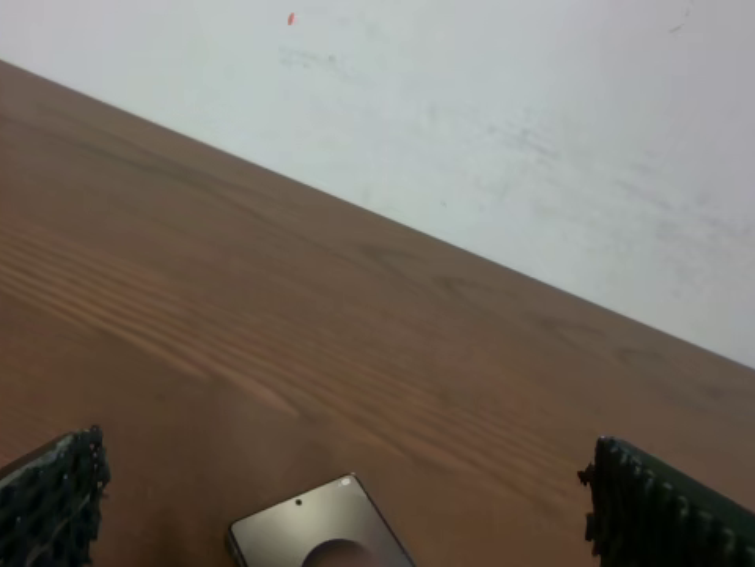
> Ignoring left-right and up-down, how far ahead of the fingers along the tool axis is the phone? Report lengths in centimeters. No need to be exact.
That'd be 10 cm.
> How far left/right must the TCP travel to sit in line with the phone? Report lengths in centimeters. No need to be exact.
Approximately 2 cm to the left.
> What's the end-effector-frame vertical offset between the gripper's line and the phone? Report lengths in centimeters. No need to be exact.
Target offset 15 cm down.
